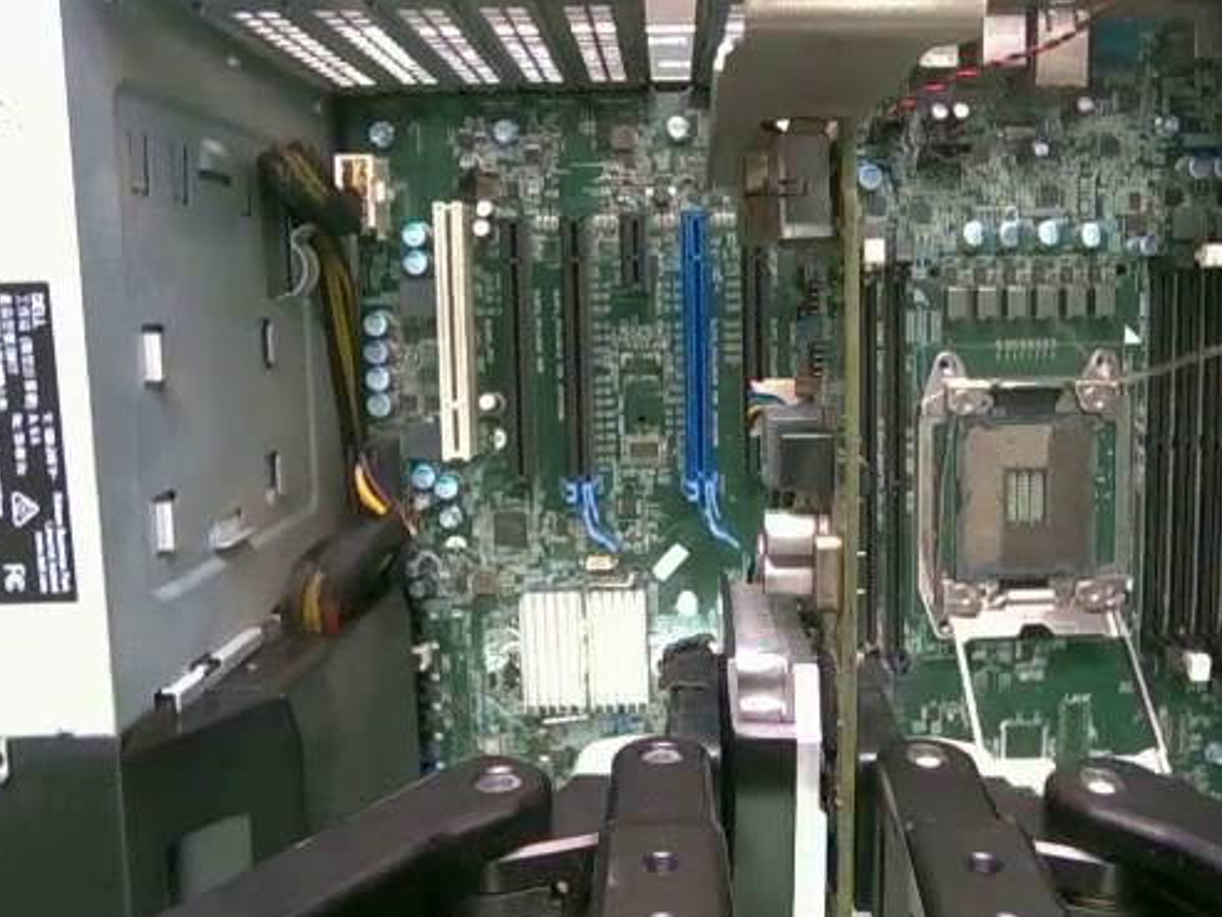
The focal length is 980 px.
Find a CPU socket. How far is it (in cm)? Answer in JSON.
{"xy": [1024, 460], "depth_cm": 34.5}
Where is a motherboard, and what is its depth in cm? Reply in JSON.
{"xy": [604, 376], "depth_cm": 33.9}
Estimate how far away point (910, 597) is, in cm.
34.9
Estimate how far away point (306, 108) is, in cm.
30.9
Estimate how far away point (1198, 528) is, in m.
0.350
